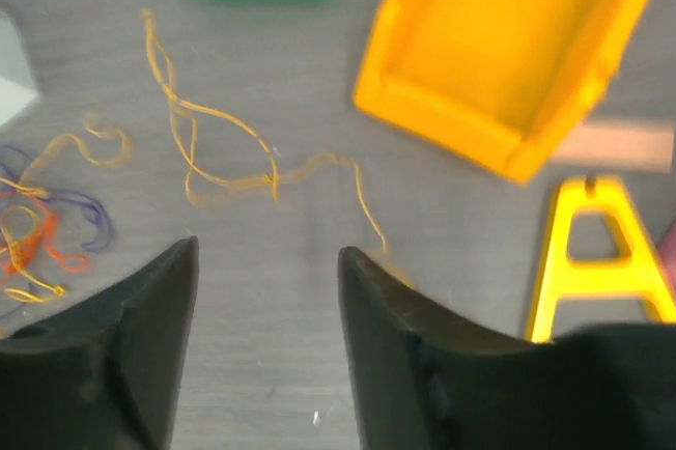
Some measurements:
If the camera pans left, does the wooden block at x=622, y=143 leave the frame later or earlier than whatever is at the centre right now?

Earlier

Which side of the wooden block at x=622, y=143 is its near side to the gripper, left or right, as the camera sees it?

Left

